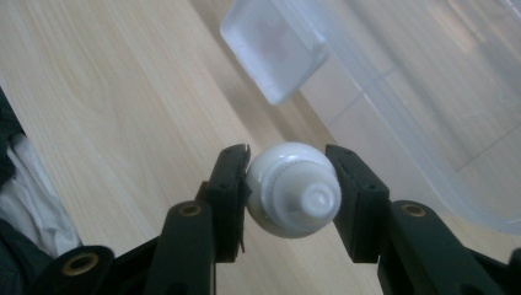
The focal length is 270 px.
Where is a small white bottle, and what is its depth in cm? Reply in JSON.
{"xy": [293, 188], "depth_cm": 7.1}
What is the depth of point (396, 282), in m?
0.065
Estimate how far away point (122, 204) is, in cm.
21.3
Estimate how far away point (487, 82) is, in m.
0.239
